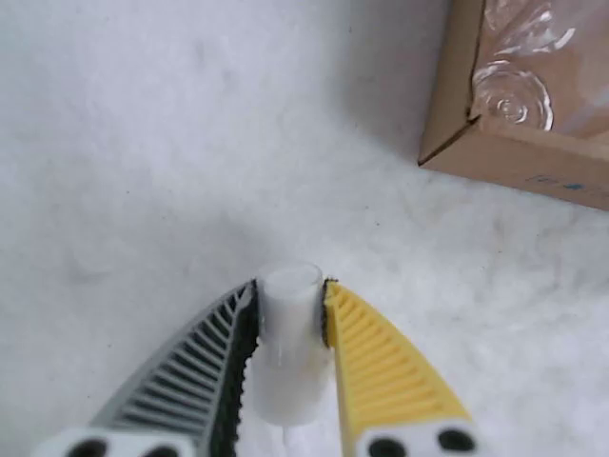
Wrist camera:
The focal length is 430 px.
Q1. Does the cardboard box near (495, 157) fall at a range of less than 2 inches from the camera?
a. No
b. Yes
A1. a. No

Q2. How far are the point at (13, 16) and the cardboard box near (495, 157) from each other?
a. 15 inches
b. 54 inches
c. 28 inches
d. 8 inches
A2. d. 8 inches

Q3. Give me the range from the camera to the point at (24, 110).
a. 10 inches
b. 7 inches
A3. b. 7 inches

